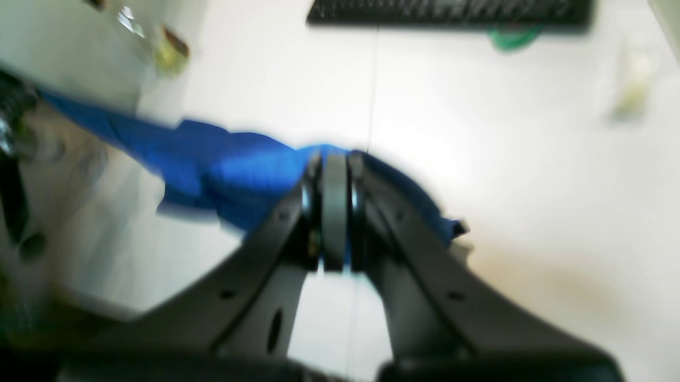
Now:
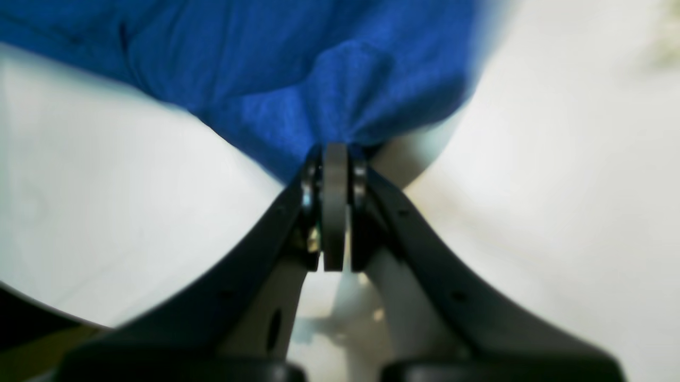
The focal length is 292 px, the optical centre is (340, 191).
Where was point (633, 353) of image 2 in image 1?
[651, 334]
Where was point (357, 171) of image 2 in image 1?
on the gripper
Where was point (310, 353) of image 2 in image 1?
[384, 348]
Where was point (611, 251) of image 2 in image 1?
[607, 250]
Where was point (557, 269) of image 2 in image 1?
[564, 268]
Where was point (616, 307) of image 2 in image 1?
[624, 295]
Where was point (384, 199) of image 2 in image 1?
on the gripper
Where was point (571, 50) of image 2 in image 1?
[541, 115]
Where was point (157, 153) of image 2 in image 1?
hidden
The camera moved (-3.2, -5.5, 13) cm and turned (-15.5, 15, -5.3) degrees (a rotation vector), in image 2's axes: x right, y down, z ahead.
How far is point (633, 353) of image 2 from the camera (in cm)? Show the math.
In image 1: (651, 334)
Lens distortion: too large to triangulate
Estimated depth ≈ 21.8 cm
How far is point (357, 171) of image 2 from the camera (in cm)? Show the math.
In image 1: it moves with the camera, so can't triangulate
Estimated depth ≈ 10.1 cm
